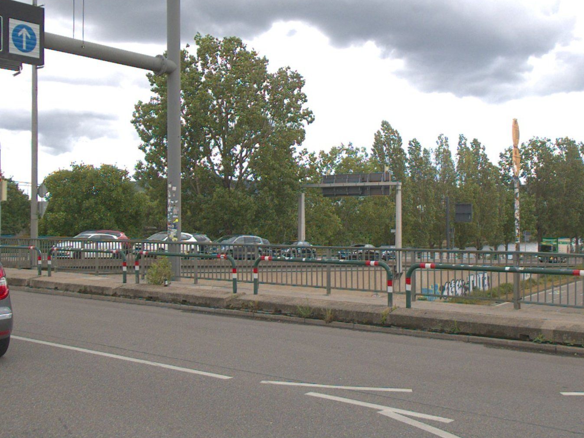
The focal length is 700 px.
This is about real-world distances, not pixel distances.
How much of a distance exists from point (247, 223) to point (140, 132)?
12.4 metres

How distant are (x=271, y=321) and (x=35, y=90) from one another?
24.3 metres

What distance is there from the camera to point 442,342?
32.3ft

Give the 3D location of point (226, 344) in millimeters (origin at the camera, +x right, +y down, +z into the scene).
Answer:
(-897, 1636, 9568)

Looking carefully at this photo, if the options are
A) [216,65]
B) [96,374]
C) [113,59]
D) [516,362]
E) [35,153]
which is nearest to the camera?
[96,374]

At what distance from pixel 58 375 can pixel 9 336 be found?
65cm

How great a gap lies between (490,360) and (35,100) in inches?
1128

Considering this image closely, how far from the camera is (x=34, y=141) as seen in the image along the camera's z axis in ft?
106

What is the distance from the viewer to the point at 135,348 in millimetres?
9219

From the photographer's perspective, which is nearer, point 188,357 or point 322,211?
point 188,357

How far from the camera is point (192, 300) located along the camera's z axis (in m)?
13.7

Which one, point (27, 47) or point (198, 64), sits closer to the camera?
point (27, 47)

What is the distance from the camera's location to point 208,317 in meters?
12.7

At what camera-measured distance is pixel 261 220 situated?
206ft

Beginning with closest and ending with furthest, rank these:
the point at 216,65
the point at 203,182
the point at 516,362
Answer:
the point at 516,362 < the point at 203,182 < the point at 216,65

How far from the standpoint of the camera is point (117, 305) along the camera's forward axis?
14.7 meters

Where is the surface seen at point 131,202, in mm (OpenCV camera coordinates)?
(-12359, -1240, 54013)

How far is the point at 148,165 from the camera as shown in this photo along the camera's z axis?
227ft

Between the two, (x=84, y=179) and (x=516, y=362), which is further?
(x=84, y=179)

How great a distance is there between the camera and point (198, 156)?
2534 inches

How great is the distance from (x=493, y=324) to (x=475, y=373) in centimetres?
228

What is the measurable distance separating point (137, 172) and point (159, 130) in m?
5.95

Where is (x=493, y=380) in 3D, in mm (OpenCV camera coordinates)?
(2127, 1626, 7406)
